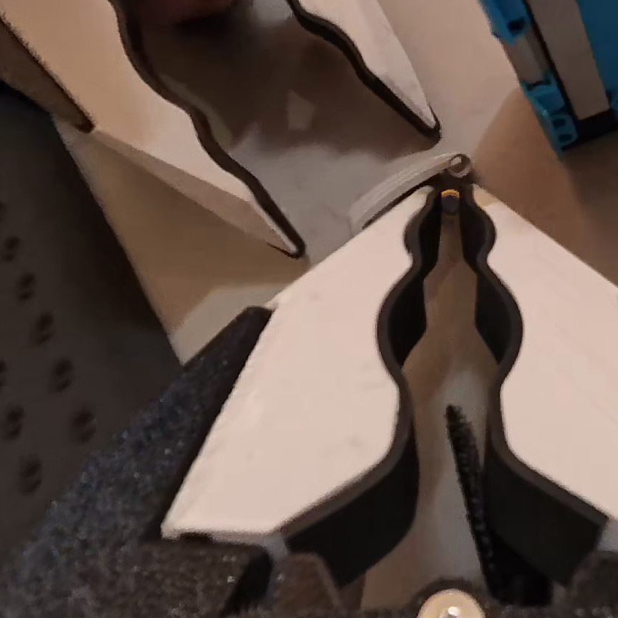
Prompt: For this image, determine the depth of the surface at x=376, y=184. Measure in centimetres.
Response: About 18.7 centimetres

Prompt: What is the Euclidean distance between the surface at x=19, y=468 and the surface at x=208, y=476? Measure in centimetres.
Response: About 16.9 centimetres

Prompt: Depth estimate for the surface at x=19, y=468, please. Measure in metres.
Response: About 0.224 metres

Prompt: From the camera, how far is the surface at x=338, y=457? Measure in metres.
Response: About 0.074 metres

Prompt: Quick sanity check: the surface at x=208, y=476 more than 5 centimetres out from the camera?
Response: Yes

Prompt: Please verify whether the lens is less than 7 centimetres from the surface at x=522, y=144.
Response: No

